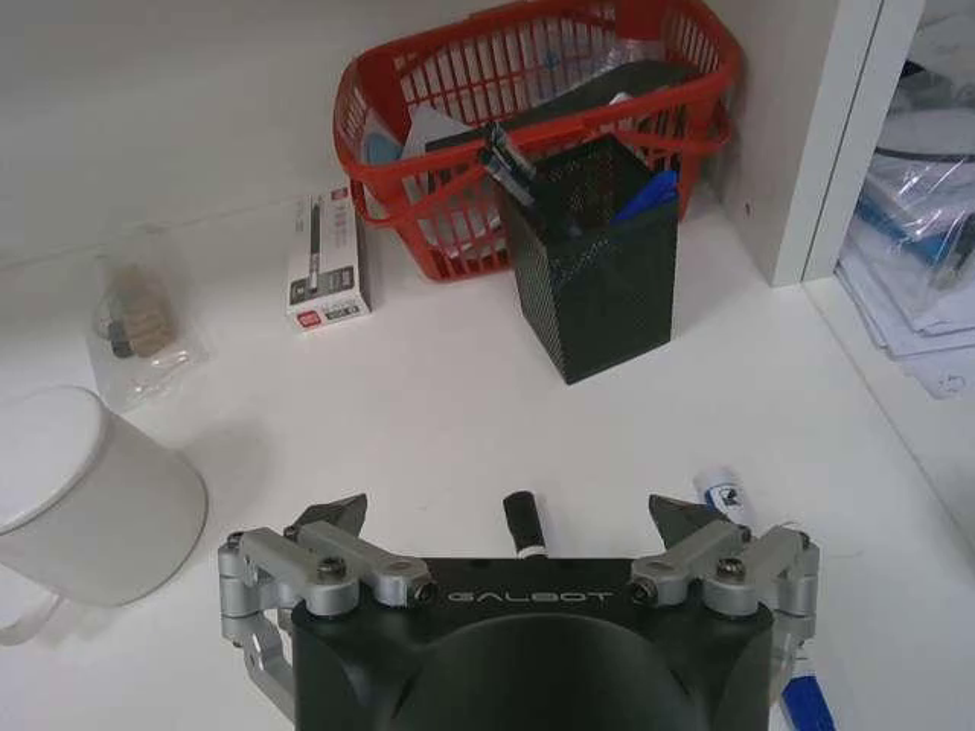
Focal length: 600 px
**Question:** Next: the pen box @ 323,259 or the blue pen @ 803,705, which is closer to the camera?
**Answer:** Of the two, the pen box @ 323,259 and the blue pen @ 803,705, the one nearest the camera is the blue pen.

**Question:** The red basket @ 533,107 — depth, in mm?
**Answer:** From where the picture was taken, the red basket @ 533,107 is about 477 millimetres away.

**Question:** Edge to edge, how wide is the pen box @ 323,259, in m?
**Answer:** From the image, the width of the pen box @ 323,259 is estimated at 0.059 metres.

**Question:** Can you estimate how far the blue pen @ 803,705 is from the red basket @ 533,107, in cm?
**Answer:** Measured point to point, the red basket @ 533,107 and the blue pen @ 803,705 are 42.8 centimetres apart.

